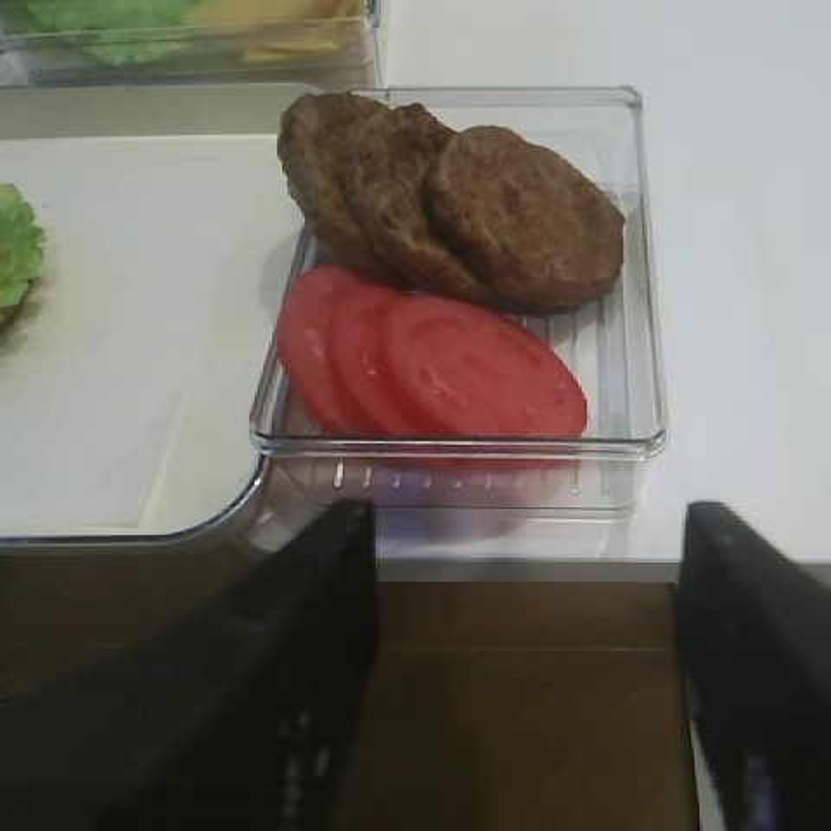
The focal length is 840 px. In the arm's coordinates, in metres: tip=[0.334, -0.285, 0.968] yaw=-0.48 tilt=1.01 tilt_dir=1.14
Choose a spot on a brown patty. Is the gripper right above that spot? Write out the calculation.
Brown patty: at (513, 206)
Where the gripper would land: (570, 821)
Offset right in the image ≈ -0.015 m
Offset up in the image ≈ 0.220 m
Image right, in the arm's axes = (cos(yaw), sin(yaw)) = (cos(-0.48), sin(-0.48)) = (0.887, -0.462)
Image up, in the arm's axes = (-sin(yaw), cos(yaw)) = (0.462, 0.887)
Move = offset right × image right + offset up × image up = -0.015 × (0.887, -0.462) + 0.220 × (0.462, 0.887) = (0.088, 0.202) m
Goal = tip + move = (0.334, -0.285) + (0.088, 0.202) = (0.422, -0.083) m
Length of the move = √(0.088² + 0.202²) = 0.220 m
Lined up (within 0.02 m)? 0.220 ≥ 0.02, so no
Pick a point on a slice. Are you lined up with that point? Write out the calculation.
Slice: at (466, 367)
Where the gripper would land: (570, 821)
Offset right in the image ≈ -0.032 m
Offset up in the image ≈ 0.139 m
Image right, in the arm's axes = (cos(yaw), sin(yaw)) = (cos(-0.48), sin(-0.48)) = (0.887, -0.462)
Image up, in the arm's axes = (-sin(yaw), cos(yaw)) = (0.462, 0.887)
Move = offset right × image right + offset up × image up = -0.032 × (0.887, -0.462) + 0.139 × (0.462, 0.887) = (0.036, 0.138) m
Goal = tip + move = (0.334, -0.285) + (0.036, 0.138) = (0.370, -0.147) m
Length of the move = √(0.036² + 0.138²) = 0.143 m
Lined up (within 0.02 m)? 0.143 ≥ 0.02, so no
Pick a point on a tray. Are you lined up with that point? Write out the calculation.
Tray: at (116, 165)
Where the gripper would land: (570, 821)
Offset right in the image ≈ -0.218 m
Offset up in the image ≈ 0.298 m
Image right, in the arm's axes = (cos(yaw), sin(yaw)) = (cos(-0.48), sin(-0.48)) = (0.887, -0.462)
Image up, in the arm's axes = (-sin(yaw), cos(yaw)) = (0.462, 0.887)
Move = offset right × image right + offset up × image up = -0.218 × (0.887, -0.462) + 0.298 × (0.462, 0.887) = (-0.056, 0.365) m
Goal = tip + move = (0.334, -0.285) + (-0.056, 0.365) = (0.278, 0.080) m
Length of the move = √((-0.056)² + 0.365²) = 0.369 m
Lined up (within 0.02 m)? 0.369 ≥ 0.02, so no
